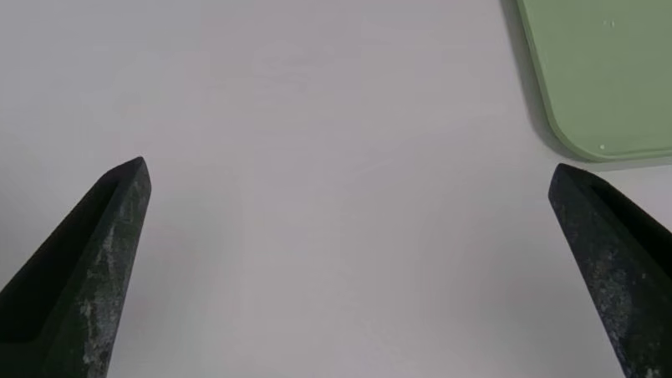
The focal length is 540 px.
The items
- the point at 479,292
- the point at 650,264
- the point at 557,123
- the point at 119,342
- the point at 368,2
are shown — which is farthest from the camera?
the point at 368,2

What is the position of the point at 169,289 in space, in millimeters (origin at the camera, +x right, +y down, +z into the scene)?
(-96, 58, 303)

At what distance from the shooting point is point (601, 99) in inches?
14.17

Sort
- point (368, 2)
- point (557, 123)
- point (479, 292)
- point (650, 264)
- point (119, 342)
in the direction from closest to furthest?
1. point (650, 264)
2. point (119, 342)
3. point (479, 292)
4. point (557, 123)
5. point (368, 2)

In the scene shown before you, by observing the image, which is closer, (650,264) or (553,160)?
(650,264)

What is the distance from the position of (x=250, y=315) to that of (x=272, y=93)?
0.458ft

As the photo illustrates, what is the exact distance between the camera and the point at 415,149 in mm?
342

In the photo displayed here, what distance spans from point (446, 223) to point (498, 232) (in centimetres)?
3.2

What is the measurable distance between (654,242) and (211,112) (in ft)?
0.925

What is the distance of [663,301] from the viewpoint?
84 millimetres

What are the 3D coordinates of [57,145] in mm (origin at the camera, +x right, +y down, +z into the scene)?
(-172, -26, 322)

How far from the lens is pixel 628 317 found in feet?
0.309

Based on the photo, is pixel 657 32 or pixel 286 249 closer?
pixel 286 249

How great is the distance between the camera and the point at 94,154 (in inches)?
12.70

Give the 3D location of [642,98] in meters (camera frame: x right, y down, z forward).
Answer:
(0.200, -0.059, 0.363)

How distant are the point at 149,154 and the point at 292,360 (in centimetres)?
15.0

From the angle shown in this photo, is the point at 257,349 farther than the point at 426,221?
No

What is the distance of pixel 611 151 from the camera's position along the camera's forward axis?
13.77 inches

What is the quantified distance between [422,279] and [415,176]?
6.3 cm

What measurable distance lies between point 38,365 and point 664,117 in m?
0.392

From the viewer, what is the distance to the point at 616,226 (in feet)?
0.326

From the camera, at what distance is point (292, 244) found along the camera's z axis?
1.041ft

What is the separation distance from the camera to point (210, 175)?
32.5cm
